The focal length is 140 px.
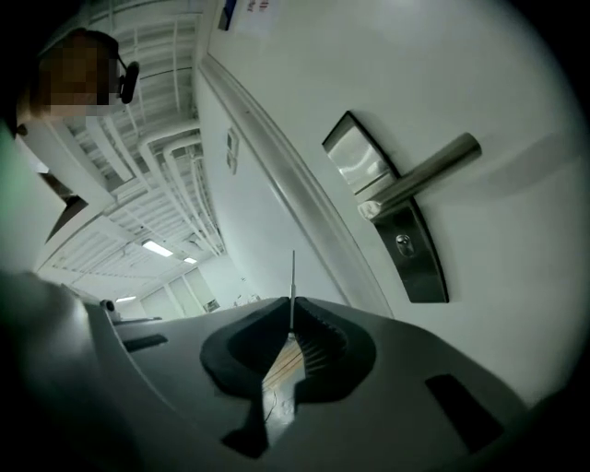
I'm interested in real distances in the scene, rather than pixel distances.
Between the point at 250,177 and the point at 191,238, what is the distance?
3757 millimetres

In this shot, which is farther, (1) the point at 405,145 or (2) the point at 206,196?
(2) the point at 206,196

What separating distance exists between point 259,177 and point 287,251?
284 millimetres

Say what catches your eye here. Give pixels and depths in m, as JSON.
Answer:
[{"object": "small round keyhole", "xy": [404, 242], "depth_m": 0.178}]

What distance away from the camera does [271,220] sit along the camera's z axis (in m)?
0.514

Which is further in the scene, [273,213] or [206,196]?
[206,196]

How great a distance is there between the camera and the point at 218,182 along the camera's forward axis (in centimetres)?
103.2

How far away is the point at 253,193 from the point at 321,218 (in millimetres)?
347

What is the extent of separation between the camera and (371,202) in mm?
192

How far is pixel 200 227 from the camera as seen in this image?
2.529m

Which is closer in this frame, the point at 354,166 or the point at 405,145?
the point at 405,145

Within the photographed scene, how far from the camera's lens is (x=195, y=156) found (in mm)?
1092

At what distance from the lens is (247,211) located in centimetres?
71.5

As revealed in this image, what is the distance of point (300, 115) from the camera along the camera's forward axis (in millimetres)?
216

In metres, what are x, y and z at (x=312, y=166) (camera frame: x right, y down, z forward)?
(0.036, -0.131, 0.259)

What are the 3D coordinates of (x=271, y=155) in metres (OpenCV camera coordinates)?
(-0.056, -0.191, 0.315)

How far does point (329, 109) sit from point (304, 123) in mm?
60

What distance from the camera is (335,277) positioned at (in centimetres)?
32.2
